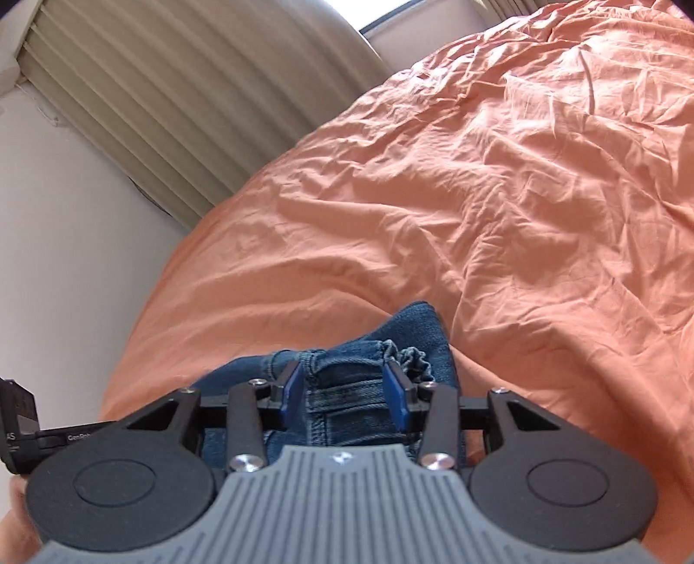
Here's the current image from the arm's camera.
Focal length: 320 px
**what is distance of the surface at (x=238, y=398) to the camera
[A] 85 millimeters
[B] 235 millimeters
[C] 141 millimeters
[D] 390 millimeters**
A

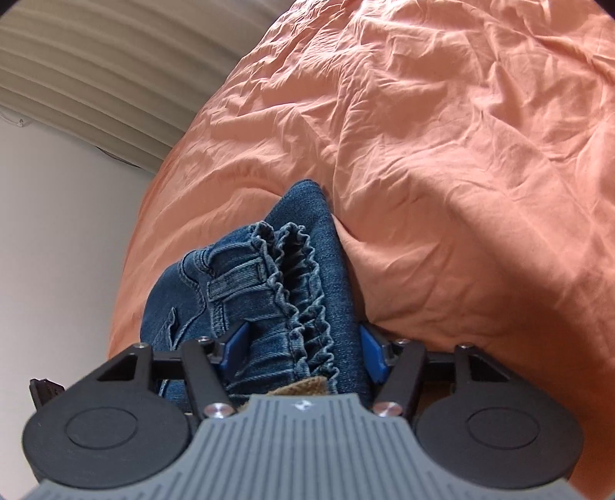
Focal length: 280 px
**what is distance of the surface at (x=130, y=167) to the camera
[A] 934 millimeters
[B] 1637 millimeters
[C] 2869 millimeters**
B

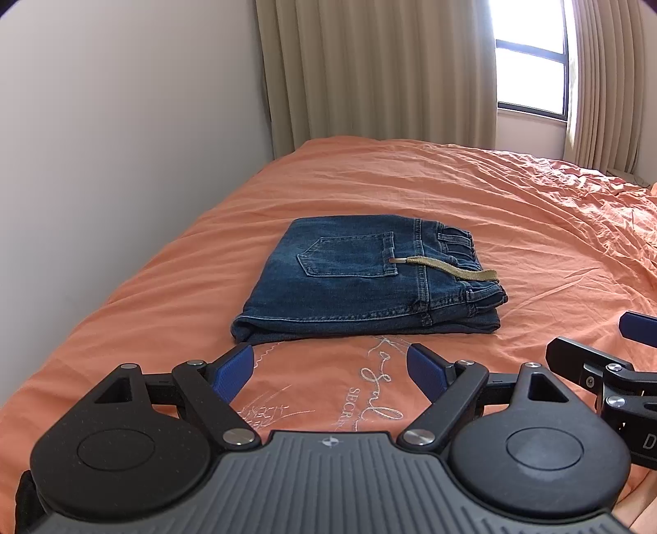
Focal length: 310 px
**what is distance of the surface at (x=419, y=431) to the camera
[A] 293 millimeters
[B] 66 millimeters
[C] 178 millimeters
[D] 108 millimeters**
B

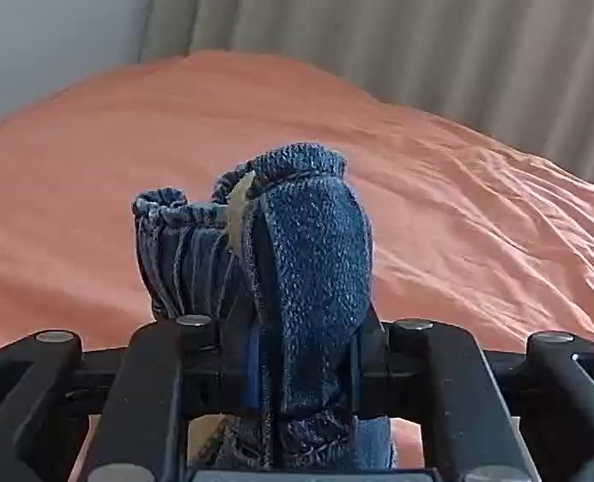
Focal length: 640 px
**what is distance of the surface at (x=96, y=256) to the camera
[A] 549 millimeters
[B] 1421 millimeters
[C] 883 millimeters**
A

